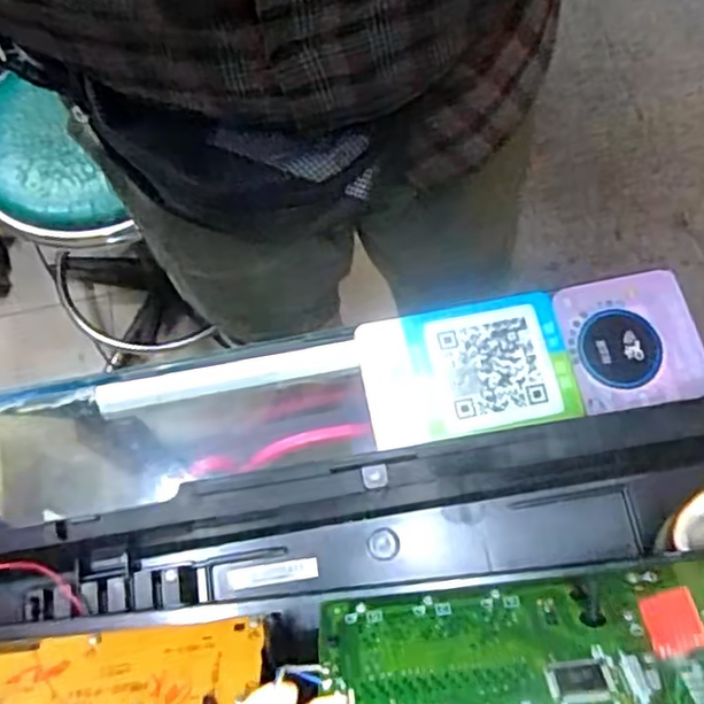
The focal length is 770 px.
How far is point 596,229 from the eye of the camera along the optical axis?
61.58 inches

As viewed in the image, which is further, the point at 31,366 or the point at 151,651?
the point at 31,366

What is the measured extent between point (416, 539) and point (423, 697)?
12.4 centimetres

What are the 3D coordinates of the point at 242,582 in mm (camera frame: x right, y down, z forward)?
(-61, 129, 434)

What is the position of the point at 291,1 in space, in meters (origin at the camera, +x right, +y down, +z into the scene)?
(-0.025, -0.143, 0.310)

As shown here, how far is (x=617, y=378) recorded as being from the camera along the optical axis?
1.543ft

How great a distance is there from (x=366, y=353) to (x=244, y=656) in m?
0.199

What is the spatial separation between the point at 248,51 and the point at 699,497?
30.4cm

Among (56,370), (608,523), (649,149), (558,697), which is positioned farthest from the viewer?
(649,149)

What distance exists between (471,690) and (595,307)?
0.260 metres

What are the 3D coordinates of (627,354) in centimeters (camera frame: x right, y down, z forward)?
(17.3, 0.1, 47.6)

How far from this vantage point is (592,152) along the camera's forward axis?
1.642 metres

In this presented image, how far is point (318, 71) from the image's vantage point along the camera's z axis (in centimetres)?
38.5

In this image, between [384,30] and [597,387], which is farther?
[597,387]

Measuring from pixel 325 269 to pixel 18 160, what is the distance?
414mm

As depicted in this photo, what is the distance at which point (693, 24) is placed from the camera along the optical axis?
1.767m

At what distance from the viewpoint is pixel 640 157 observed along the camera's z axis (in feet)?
5.404

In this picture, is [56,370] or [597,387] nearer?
[597,387]

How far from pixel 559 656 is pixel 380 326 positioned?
8.88 inches

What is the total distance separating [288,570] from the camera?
0.437m

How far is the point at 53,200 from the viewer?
3.037 ft

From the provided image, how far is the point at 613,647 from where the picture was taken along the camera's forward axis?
33.3 cm

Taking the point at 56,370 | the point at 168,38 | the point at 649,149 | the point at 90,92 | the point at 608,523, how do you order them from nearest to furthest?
the point at 168,38
the point at 608,523
the point at 90,92
the point at 56,370
the point at 649,149
